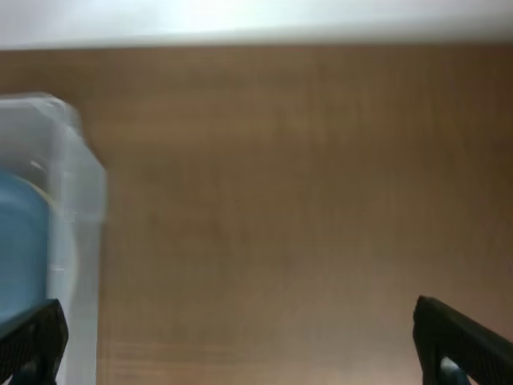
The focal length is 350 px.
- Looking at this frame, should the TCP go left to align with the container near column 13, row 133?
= yes
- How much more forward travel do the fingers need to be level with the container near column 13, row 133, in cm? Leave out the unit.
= 26.7
